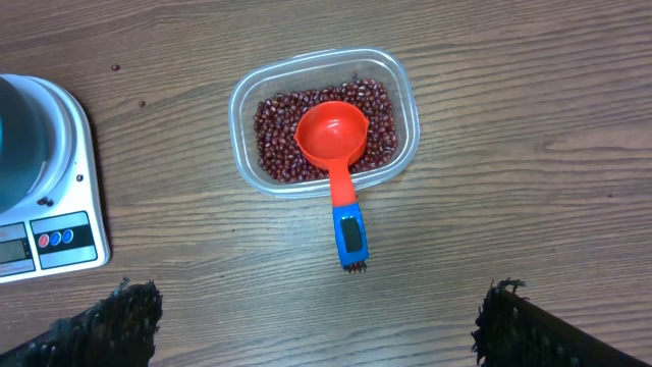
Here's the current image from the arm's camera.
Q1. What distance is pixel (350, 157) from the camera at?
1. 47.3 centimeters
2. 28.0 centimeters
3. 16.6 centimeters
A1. 2.

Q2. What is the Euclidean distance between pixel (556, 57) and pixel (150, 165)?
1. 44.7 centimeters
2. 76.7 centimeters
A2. 1.

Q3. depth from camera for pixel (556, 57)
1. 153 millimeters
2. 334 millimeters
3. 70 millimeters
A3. 2.

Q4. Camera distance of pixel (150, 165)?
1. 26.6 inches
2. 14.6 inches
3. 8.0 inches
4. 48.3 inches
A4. 2.

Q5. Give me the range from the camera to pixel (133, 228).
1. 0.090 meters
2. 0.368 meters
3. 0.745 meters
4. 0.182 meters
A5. 2.

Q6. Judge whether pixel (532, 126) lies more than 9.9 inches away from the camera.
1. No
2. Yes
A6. 2.

